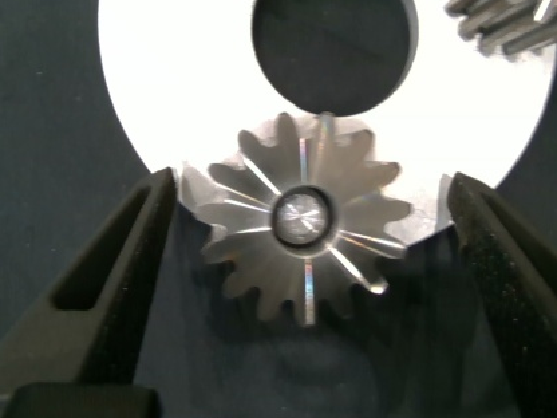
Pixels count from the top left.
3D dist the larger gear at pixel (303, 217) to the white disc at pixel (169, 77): 6 cm
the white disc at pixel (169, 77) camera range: 12 cm
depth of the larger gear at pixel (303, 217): 11 cm
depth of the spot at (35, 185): 14 cm
